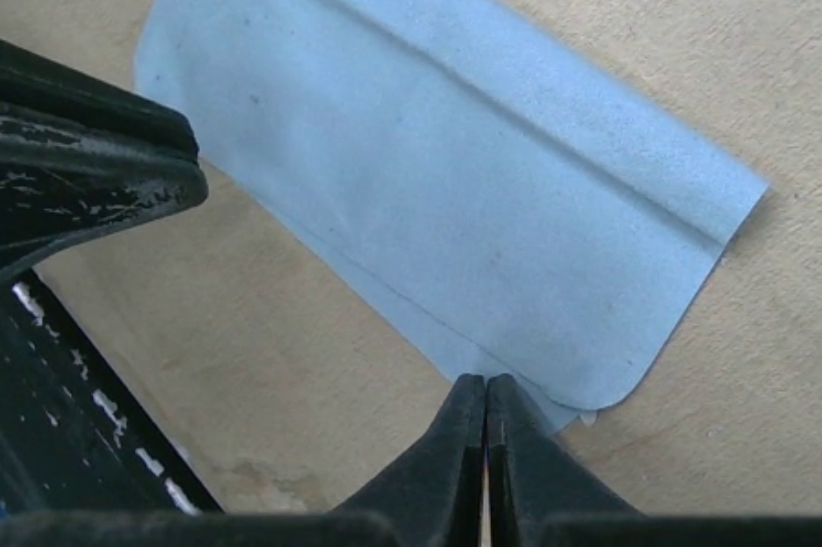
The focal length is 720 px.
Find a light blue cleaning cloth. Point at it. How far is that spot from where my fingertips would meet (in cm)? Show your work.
Where the fingertips would meet: at (486, 389), depth ≈ 15.0 cm
Light blue cleaning cloth: at (529, 220), depth ≈ 14.3 cm
Ahead = object depth - fingertip depth = 14.3 - 15.0 = -0.7 cm
Right of the fingertips ≈ 0.9 cm
Down from the fingertips ≈ -3.4 cm
Straight-line distance = √(ahead² + right² + down²) = √((-0.7)² + 0.9² + (-3.4)²) = 3.6 cm
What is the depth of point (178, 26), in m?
0.165
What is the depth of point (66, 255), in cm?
19.3
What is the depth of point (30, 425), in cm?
20.4
